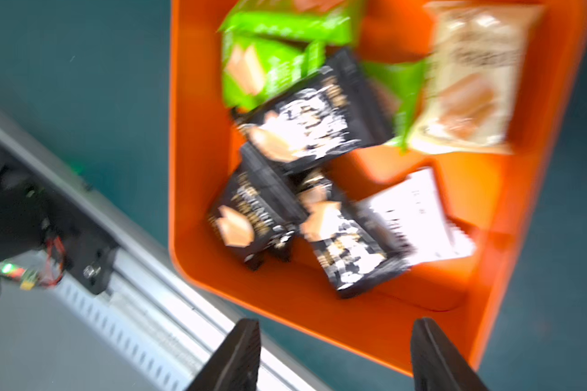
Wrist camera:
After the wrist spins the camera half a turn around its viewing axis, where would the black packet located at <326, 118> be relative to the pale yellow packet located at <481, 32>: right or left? Right
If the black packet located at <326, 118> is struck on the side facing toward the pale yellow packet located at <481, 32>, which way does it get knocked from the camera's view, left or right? Left
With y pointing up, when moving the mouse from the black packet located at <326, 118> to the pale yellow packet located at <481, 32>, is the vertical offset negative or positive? Positive
